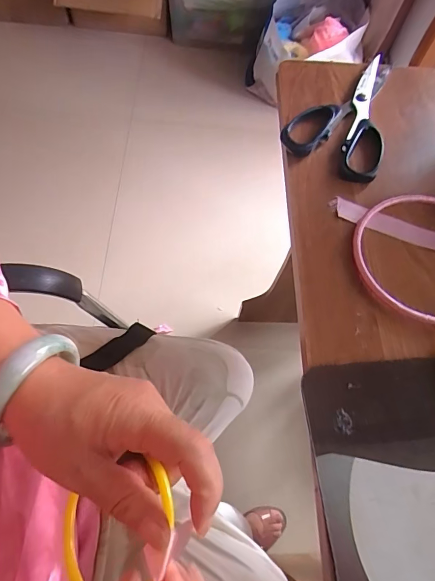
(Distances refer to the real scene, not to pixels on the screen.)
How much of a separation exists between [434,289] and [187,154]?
128.1 cm

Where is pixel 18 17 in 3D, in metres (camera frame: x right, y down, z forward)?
(-0.736, -1.009, 1.441)

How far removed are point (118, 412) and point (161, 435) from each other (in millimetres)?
26

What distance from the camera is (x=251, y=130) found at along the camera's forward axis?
135.4cm

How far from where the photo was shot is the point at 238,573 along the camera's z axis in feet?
1.42

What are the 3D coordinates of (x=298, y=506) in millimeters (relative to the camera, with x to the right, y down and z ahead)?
(181, 481, 869)

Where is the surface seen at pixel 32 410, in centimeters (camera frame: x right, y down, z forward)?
(-9.6, 6.2, 20.3)

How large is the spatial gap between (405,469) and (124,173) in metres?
1.48

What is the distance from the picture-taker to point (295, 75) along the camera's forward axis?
42.3cm

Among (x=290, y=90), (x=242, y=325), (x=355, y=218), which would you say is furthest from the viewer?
(x=242, y=325)

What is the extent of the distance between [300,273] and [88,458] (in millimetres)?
211

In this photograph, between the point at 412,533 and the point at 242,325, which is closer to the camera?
the point at 412,533

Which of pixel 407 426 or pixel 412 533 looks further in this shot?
pixel 407 426

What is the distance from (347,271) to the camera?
0.33 metres

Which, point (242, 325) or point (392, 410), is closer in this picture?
point (392, 410)

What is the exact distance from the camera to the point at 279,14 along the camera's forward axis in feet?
4.05

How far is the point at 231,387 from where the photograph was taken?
530 millimetres

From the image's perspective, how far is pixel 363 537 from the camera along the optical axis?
24.7 centimetres

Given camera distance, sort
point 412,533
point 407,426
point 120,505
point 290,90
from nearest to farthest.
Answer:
point 120,505
point 412,533
point 407,426
point 290,90

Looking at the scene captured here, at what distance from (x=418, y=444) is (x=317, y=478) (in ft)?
0.25

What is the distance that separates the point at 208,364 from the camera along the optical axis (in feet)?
1.73

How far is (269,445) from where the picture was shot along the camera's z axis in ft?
3.09

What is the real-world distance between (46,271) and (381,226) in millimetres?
376
